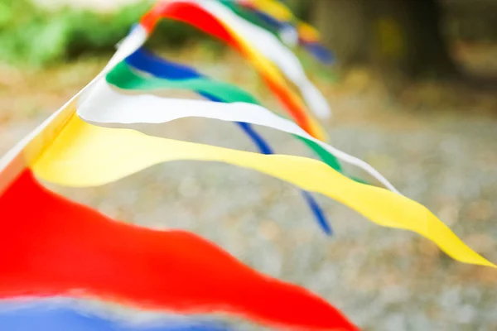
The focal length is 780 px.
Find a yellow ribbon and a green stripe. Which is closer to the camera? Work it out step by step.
Yellow ribbon: at (310, 175), depth ≈ 53.1 cm
Green stripe: at (204, 87), depth ≈ 69.6 cm
Compare the depths: 53.1 < 69.6
Closer to the camera: yellow ribbon
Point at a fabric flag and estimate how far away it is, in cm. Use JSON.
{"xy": [202, 88], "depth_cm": 69.1}
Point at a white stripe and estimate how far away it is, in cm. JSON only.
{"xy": [196, 108], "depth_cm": 57.6}
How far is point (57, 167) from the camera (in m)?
0.55
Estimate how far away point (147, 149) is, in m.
0.54
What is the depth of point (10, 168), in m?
0.54
